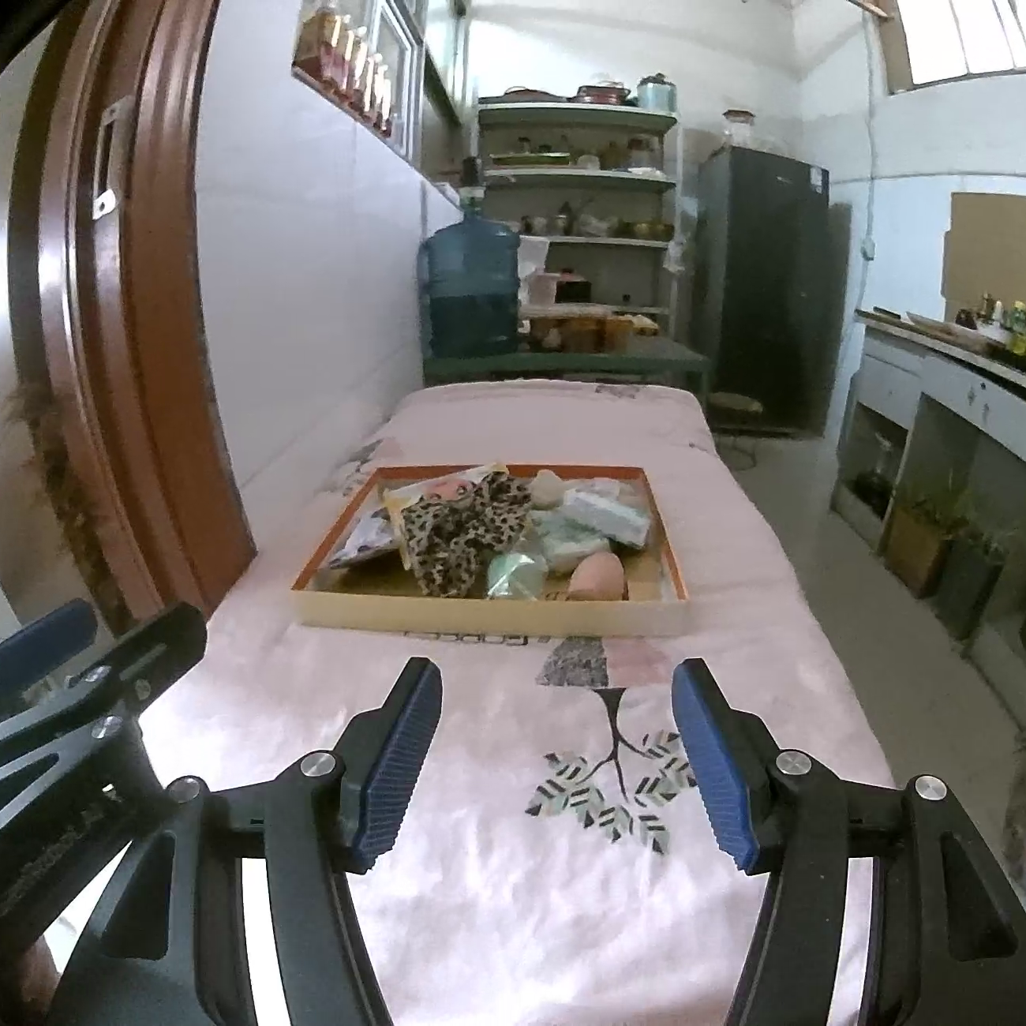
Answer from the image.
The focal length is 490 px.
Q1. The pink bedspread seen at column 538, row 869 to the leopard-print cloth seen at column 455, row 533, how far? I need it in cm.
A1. 24.8 cm.

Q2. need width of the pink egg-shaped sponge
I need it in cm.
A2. 4.0 cm.

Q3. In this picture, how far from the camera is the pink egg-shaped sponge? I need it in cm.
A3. 35.7 cm.

